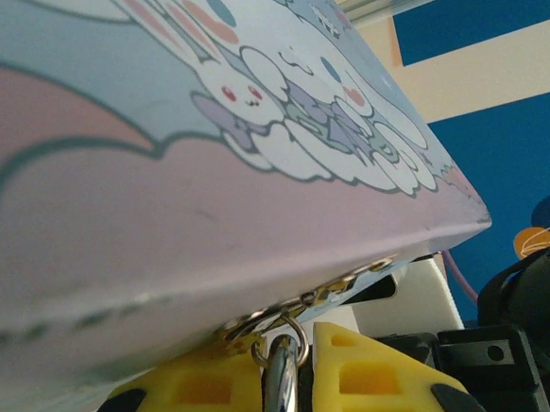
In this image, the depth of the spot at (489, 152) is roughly 58cm.
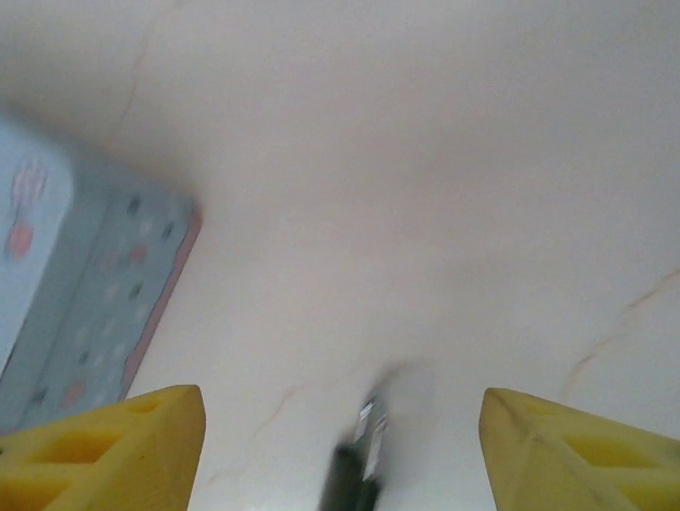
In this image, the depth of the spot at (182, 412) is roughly 8cm.
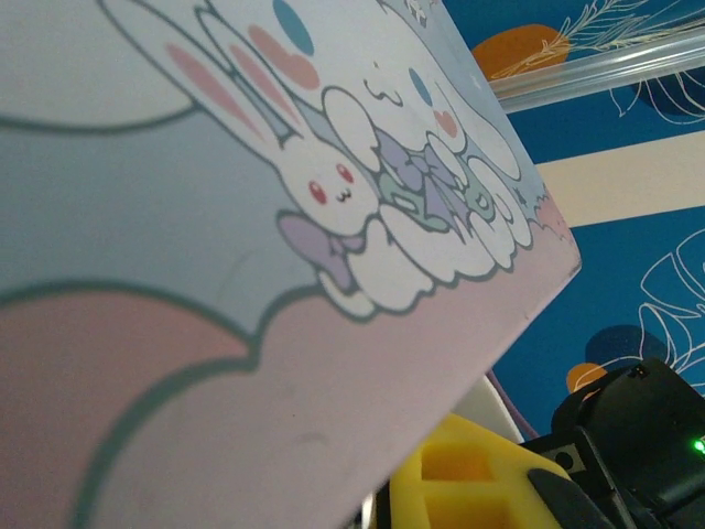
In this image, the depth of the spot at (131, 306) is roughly 3cm.
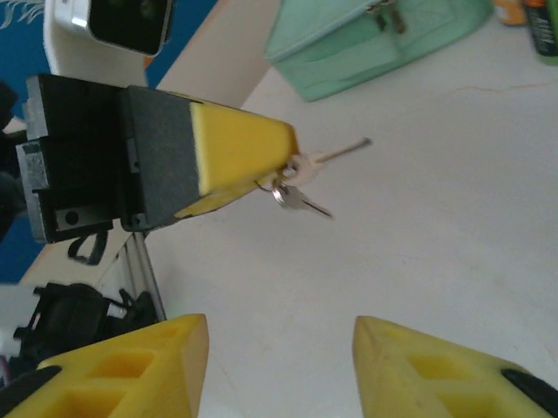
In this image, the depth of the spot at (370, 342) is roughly 8cm.
